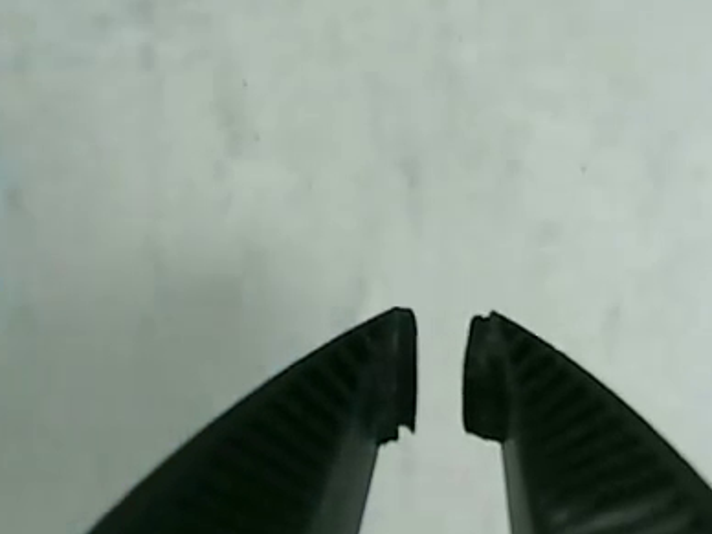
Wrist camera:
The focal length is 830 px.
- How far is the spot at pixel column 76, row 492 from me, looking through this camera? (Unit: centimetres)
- about 20.6 centimetres
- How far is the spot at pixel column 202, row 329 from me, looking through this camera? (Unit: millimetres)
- about 219 millimetres
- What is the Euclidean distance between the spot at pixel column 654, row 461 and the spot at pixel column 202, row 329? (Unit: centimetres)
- about 14.4 centimetres
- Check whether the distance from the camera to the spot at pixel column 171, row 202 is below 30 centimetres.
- yes
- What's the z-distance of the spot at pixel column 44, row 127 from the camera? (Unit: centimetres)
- about 23.7 centimetres
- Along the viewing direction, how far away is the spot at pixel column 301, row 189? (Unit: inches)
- about 9.1 inches
